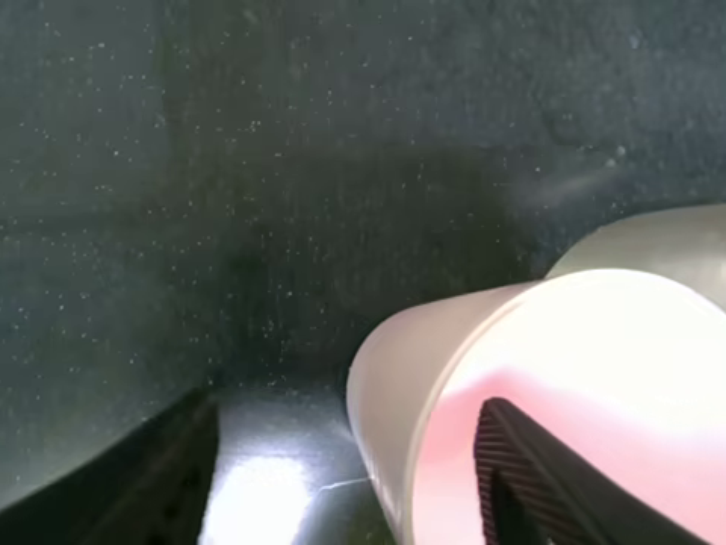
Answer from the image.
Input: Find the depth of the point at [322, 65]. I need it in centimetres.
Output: 18.4 centimetres
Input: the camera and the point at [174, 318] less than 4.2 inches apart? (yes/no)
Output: no
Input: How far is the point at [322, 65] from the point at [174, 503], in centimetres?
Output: 15.8 centimetres
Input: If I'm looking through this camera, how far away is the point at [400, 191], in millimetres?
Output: 190 millimetres
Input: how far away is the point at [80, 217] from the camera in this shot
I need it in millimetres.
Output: 152 millimetres
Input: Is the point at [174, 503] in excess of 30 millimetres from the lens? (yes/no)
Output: yes
